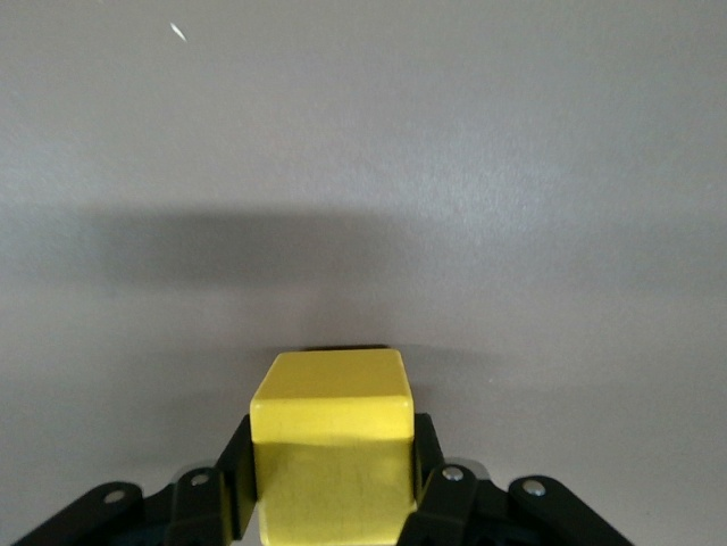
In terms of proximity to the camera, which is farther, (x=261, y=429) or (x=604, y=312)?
(x=604, y=312)

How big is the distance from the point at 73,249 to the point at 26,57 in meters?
0.073

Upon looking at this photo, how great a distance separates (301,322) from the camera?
0.589 feet

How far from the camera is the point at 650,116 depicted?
0.171m

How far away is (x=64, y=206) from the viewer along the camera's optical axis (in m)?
0.172

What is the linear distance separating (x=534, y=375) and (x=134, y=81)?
198 mm

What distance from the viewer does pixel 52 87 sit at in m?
0.166

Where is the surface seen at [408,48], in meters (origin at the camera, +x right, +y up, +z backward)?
(0.016, 0.086, -0.166)

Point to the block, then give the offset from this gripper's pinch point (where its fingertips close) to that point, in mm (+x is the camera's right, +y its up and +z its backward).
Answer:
[332, 449], offset (1, 7, 32)

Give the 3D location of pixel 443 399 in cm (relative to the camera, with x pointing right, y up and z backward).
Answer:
(3.2, -5.3, -18.5)

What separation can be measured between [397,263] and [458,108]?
0.211 ft

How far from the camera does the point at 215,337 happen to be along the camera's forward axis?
0.589 ft

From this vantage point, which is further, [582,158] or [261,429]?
[582,158]

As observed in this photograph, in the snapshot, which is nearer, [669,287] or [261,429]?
[261,429]

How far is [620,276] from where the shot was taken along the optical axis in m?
0.179

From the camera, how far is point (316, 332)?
180 millimetres

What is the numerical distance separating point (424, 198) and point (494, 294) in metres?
0.048

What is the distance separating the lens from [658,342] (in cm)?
18.3
